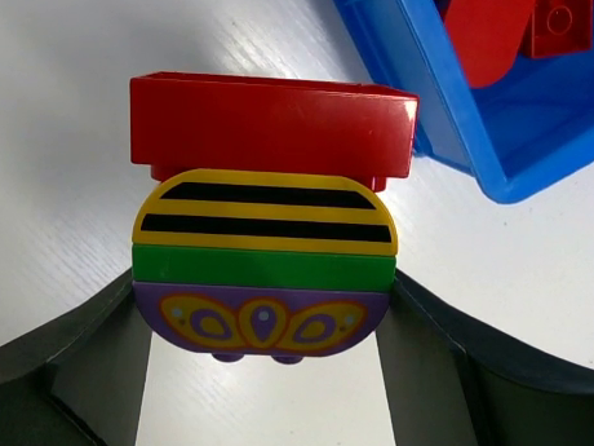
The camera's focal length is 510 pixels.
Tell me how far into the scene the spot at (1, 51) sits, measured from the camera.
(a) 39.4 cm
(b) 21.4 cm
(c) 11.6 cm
(b) 21.4 cm
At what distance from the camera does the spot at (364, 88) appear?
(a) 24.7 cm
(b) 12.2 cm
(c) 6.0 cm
(b) 12.2 cm
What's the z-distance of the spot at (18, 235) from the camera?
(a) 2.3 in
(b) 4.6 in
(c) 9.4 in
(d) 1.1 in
(c) 9.4 in
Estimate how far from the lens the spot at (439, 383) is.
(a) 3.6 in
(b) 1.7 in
(a) 3.6 in
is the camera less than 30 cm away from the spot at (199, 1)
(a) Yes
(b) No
(a) Yes
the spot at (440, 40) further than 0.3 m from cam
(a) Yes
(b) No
(b) No
